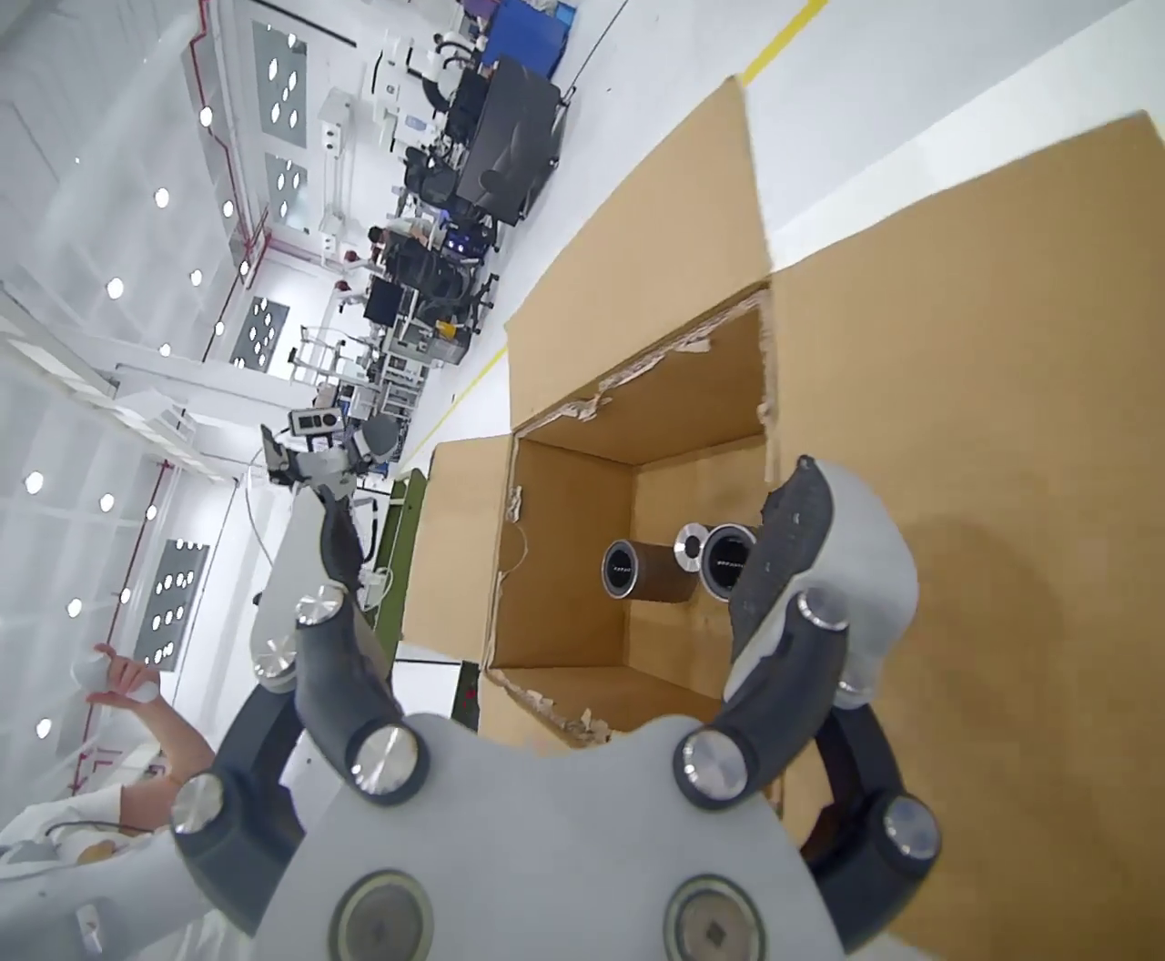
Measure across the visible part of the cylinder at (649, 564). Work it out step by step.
Physical span ≈ 4.7 cm
Endpoints: (647, 600), (651, 545)
Span in the image = √((651 - 647)² + (600 - 545)²) = 55 px
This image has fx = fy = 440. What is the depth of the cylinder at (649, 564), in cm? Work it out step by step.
Distance from the camera = focal length · physical span / span in the image = 440 · 4.7 / 55 = 37.6 cm
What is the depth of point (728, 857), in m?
0.05
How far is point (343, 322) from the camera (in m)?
6.21
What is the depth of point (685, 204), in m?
0.23
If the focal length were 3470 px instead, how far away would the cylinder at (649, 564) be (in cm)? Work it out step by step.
Distance from the camera = focal length · physical span / span in the image = 3470 · 4.7 / 55 = 296.5 cm
